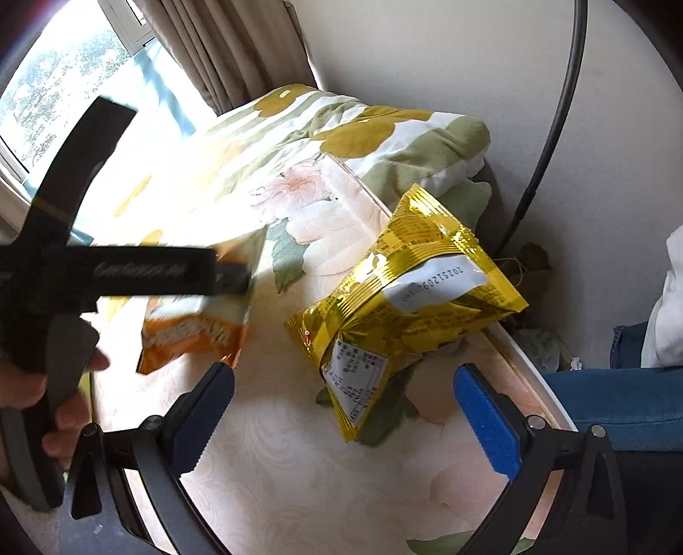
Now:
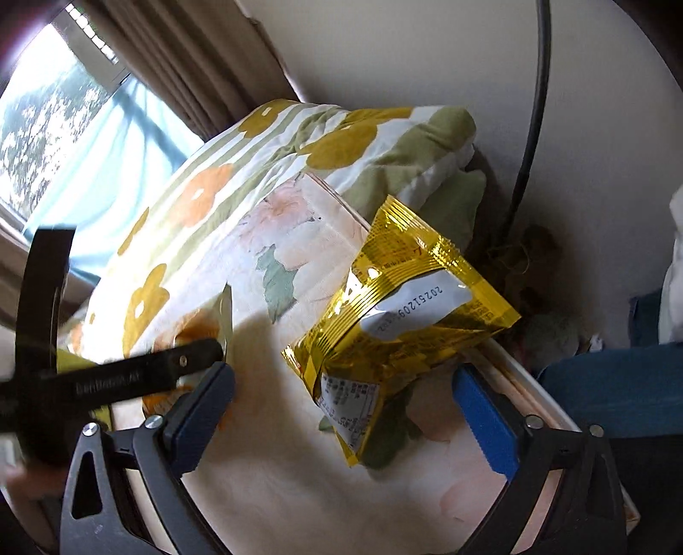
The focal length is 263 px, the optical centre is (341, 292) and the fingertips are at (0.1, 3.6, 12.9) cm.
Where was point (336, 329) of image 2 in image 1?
[358, 295]
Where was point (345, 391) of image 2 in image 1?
[356, 359]
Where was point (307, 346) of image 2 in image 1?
[322, 311]
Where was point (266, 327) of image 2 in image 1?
[271, 296]
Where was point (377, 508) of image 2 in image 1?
[366, 487]
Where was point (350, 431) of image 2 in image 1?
[354, 402]
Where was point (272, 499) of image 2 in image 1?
[257, 473]
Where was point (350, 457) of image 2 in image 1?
[348, 431]
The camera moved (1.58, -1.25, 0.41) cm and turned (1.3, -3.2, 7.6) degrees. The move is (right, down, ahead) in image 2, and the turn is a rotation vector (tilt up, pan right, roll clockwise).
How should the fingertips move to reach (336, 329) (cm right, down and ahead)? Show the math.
Match in image 1: (358, 295)
Lens distortion: small
With the camera's turn undone = (358, 295) rotated by (-1.3, 3.2, -7.6) degrees = (373, 298)
Shift in x = 373 - 336 = 37 px
Pixels from centre = 373 - 341 = 32 px
Depth = (focal length * move right - pixels from centre * move ahead) / shift = (263 * 1.58 - 32 * 0.41) / 37 = (415.54 - 13.12) / 37 = 402.42 / 37 = 10.9 cm
Right of the camera = (x - centre x) * depth / focal length = (336 - 341) * 10.9 / 263 = -0.2 cm
Down from the camera = (y - centre y) * depth / focal length = (329 - 292) * 10.9 / 263 = 1.5 cm
From the fingertips = (right, down, depth) - fingertips = (-0.2, 1.5, 10.9) - (0.1, 3.6, 12.9) = (-0.3, -2.1, -2.0) cm
Between the fingers? no
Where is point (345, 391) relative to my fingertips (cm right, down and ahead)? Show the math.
Match in image 1: (356, 359)
Lens distortion: small
With the camera's turn undone = (356, 359) rotated by (-1.3, 3.2, -7.6) degrees = (380, 362)
Shift in x = 380 - 345 = 35 px
Pixels from centre = 380 - 341 = 39 px
Depth = (focal length * move right - pixels from centre * move ahead) / shift = (263 * 1.58 - 39 * 0.41) / 35 = (415.54 - 15.99) / 35 = 399.55 / 35 = 11.4 cm
Right of the camera ~ 0.2 cm
Down from the camera ~ 4.5 cm
From the fingertips = (right, down, depth) - fingertips = (0.2, 4.5, 11.4) - (0.1, 3.6, 12.9) = (0.1, 0.9, -1.5) cm
Between the fingers? yes
